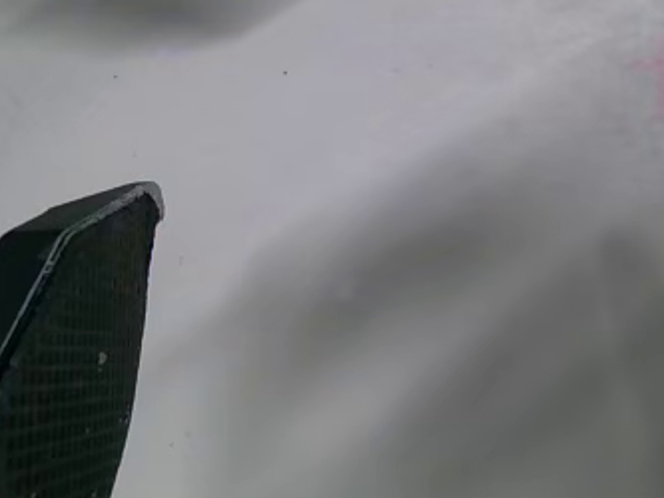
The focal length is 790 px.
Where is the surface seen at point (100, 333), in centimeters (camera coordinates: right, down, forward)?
(-2.4, 0.9, 8.3)

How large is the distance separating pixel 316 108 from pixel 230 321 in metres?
0.060

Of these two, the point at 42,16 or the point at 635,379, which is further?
the point at 42,16

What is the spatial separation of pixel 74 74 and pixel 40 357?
0.165 meters

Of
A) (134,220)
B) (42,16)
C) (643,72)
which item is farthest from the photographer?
(42,16)

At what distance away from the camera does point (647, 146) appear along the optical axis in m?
0.168

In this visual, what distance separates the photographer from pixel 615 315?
0.148 meters

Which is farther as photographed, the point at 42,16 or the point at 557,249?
the point at 42,16

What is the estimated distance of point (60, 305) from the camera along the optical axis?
0.073 m

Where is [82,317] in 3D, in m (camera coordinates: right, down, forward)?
(-0.024, 0.007, 0.078)

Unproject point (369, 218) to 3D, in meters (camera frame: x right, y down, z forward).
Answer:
(0.008, -0.007, 0.172)

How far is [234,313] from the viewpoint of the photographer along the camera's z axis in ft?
0.541

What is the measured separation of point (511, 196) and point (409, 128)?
3.1 cm

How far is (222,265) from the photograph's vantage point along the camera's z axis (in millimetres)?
172

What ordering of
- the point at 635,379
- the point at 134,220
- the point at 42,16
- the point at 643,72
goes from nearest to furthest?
the point at 134,220, the point at 635,379, the point at 643,72, the point at 42,16

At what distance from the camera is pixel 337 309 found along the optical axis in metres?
0.161

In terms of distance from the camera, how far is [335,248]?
0.556ft

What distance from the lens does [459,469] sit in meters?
0.140

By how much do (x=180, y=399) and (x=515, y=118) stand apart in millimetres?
96

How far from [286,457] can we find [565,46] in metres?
0.116

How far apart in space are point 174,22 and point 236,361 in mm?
109

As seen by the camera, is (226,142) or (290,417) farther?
(226,142)

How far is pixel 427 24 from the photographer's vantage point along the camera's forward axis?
20.2 centimetres
